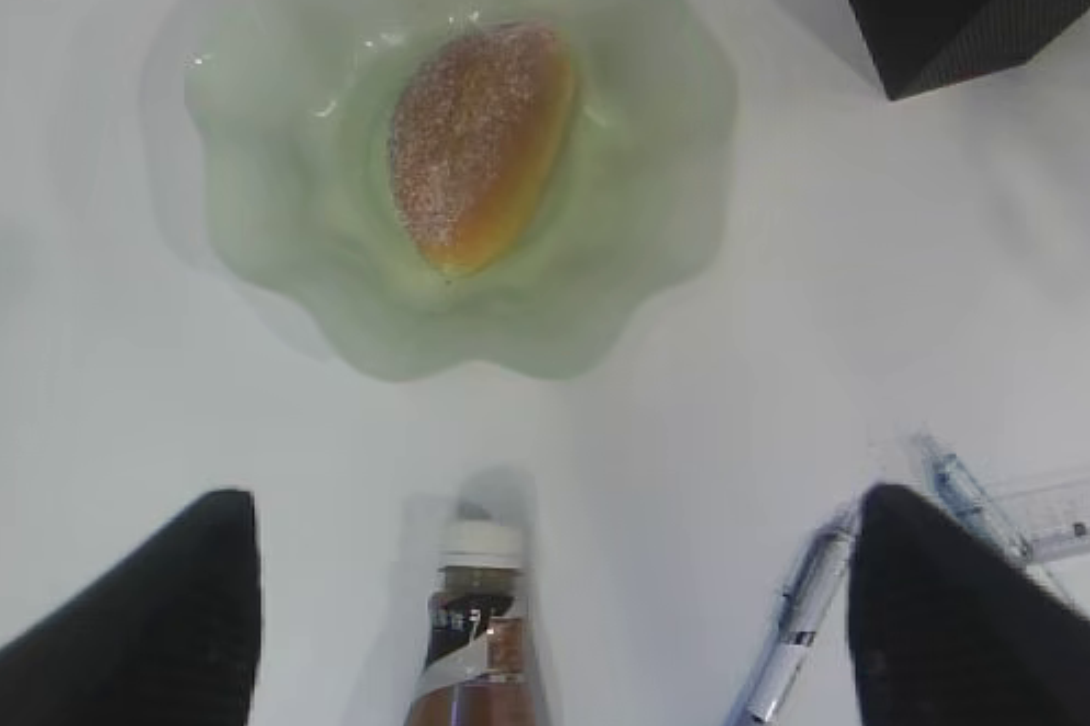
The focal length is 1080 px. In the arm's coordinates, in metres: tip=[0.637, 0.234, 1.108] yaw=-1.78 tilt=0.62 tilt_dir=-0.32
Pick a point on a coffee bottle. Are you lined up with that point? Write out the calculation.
Coffee bottle: pixel (468, 724)
Where the gripper would land if it went straight down: (477, 558)
Gap right in the picture ≈ -0.002 m
Gap up in the picture ≈ -0.056 m
Picture right, in the arm's axes = (cos(yaw), sin(yaw)) = (cos(-1.78), sin(-1.78)) = (-0.208, -0.978)
Picture up, in the arm's axes = (-sin(yaw), cos(yaw)) = (0.978, -0.208)
Move = gap right × picture right + gap up × picture up = -0.002 × (-0.208, -0.978) + (-0.056) × (0.978, -0.208) = (-0.054, 0.014) m
New position = tip + move = (0.637, 0.234) + (-0.054, 0.014) = (0.583, 0.248) m
Distance to move = √((-0.054)² + 0.014²) = 0.056 m
Lined up (within 0.02 m)? 0.056 ≥ 0.02, so no
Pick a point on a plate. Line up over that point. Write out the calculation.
Plate: pixel (275, 119)
Where the gripper would land if it went straight down: (477, 558)
Gap right in the picture ≈ -0.089 m
Gap up in the picture ≈ 0.177 m
Picture right, in the arm's axes = (cos(yaw), sin(yaw)) = (cos(-1.78), sin(-1.78)) = (-0.208, -0.978)
Picture up, in the arm's axes = (-sin(yaw), cos(yaw)) = (0.978, -0.208)
Move = gap right × picture right + gap up × picture up = -0.089 × (-0.208, -0.978) + 0.177 × (0.978, -0.208) = (0.192, 0.050) m
New position = tip + move = (0.637, 0.234) + (0.192, 0.050) = (0.829, 0.284) m
Distance to move = √(0.192² + 0.050²) = 0.198 m
Lined up before moving (within 0.02 m)? 0.198 ≥ 0.02, so no
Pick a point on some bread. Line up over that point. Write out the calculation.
Bread: pixel (477, 169)
Where the gripper would land if it went straight down: (477, 558)
Gap right in the picture ≈ -0.004 m
Gap up in the picture ≈ 0.145 m
Picture right, in the arm's axes = (cos(yaw), sin(yaw)) = (cos(-1.78), sin(-1.78)) = (-0.208, -0.978)
Picture up, in the arm's axes = (-sin(yaw), cos(yaw)) = (0.978, -0.208)
Move = gap right × picture right + gap up × picture up = -0.004 × (-0.208, -0.978) + 0.145 × (0.978, -0.208) = (0.143, -0.026) m
New position = tip + move = (0.637, 0.234) + (0.143, -0.026) = (0.780, 0.208) m
Distance to move = √(0.143² + (-0.026)²) = 0.145 m
Lined up before moving (within 0.02 m)? 0.145 ≥ 0.02, so no
